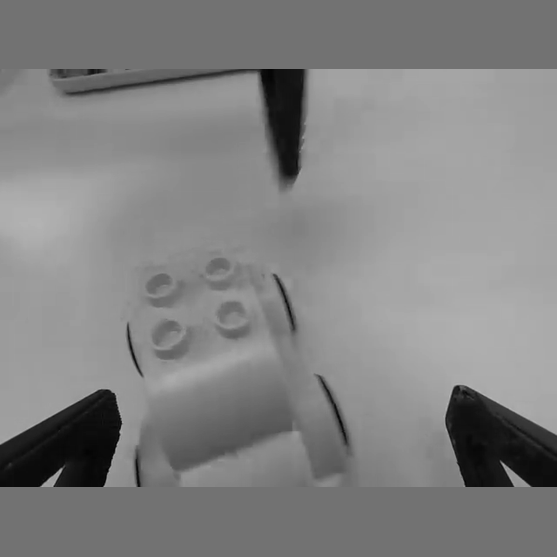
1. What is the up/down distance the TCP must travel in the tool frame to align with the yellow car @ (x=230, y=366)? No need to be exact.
2 centimetres up
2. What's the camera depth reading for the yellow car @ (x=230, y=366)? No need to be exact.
roughly 8 centimetres
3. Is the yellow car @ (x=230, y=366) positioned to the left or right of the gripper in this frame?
left
